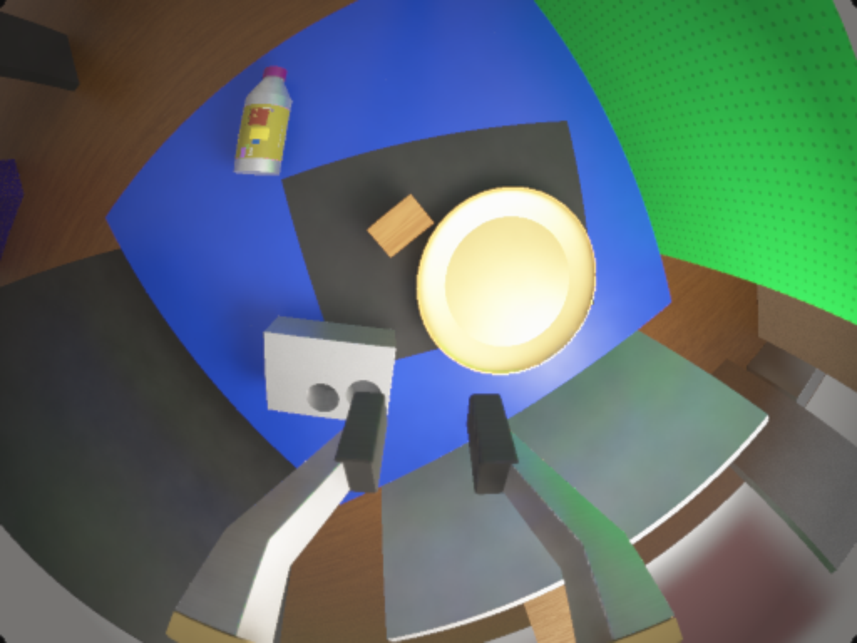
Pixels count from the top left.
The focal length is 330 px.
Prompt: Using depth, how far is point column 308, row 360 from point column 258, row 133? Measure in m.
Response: Roughly 0.280 m.

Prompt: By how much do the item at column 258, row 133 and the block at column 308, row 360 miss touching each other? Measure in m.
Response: Roughly 0.190 m.

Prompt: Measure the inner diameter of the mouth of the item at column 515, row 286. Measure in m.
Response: Roughly 0.263 m.

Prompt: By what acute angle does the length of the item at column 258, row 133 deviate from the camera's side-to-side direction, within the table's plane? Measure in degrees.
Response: Roughly 81 degrees.

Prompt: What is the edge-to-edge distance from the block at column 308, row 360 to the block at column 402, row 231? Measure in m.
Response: Roughly 0.104 m.

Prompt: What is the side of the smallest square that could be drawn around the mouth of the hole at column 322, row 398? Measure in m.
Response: Roughly 0.045 m.

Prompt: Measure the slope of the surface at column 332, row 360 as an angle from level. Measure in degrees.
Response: Roughly 0 degrees.

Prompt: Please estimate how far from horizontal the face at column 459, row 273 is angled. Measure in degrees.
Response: Roughly 0 degrees.

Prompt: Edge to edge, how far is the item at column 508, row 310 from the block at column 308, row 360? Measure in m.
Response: Roughly 0.042 m.

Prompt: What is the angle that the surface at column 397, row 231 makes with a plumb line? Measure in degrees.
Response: Roughly 90 degrees.

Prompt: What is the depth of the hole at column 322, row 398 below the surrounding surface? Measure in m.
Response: Roughly 0.057 m.

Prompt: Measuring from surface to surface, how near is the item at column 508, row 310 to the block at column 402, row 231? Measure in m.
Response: Roughly 0.009 m.

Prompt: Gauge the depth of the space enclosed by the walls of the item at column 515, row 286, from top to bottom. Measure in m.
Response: Roughly 0.017 m.

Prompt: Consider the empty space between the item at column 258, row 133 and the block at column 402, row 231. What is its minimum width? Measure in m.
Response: Roughly 0.132 m.

